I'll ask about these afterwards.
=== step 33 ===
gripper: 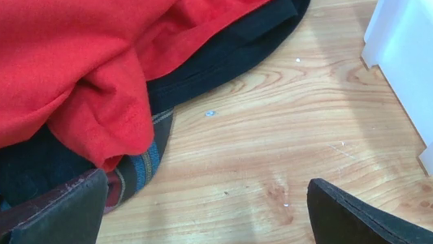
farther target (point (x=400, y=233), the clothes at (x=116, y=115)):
The clothes at (x=116, y=115).
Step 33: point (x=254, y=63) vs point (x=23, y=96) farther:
Point (x=254, y=63).
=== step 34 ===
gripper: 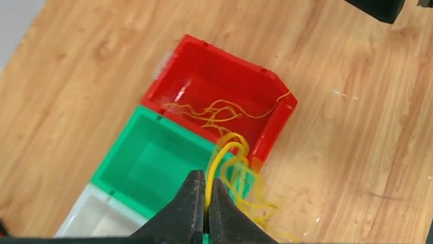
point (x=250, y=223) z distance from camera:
91 millimetres.
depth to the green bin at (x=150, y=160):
520 millimetres.
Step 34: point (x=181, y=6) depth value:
601 millimetres.
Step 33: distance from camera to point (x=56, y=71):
176 millimetres.
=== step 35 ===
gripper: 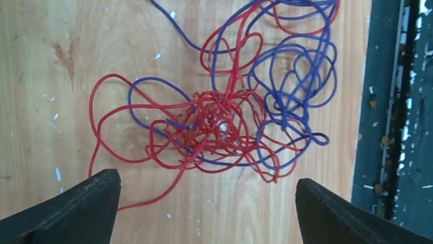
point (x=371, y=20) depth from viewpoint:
260 millimetres.
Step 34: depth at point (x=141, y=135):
495 millimetres.
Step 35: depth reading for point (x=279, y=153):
251 millimetres.
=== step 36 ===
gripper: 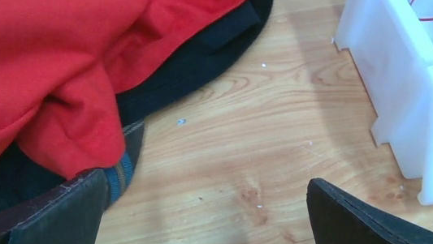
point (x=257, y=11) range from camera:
292 millimetres.
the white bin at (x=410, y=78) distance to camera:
199 millimetres.
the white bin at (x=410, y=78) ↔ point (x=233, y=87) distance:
123 millimetres.
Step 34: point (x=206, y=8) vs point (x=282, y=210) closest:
Point (x=282, y=210).
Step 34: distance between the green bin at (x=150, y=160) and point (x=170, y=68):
140 millimetres.
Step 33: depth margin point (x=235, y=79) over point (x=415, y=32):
58 millimetres.
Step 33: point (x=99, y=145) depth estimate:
178 millimetres.
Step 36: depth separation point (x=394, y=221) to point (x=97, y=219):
42 millimetres.
